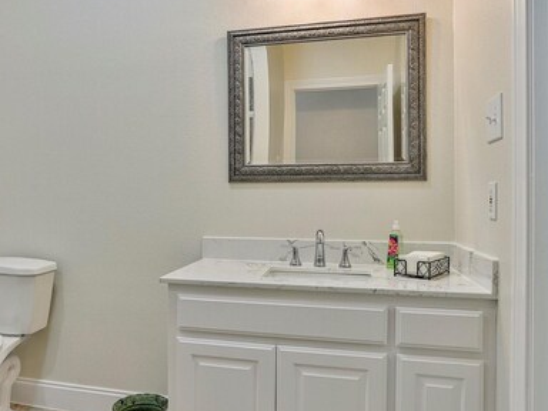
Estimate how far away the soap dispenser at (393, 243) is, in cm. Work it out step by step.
Endpoints: (397, 220), (390, 270)
Actual size ≈ 19.2 cm
Apparent size = sqrt((397 - 390)^2 + (270 - 220)^2) = 50 px
Focal length ≈ 460 px
Depth = focal length * actual size / apparent size = 460 * 19.2 / 50 = 176.6 cm
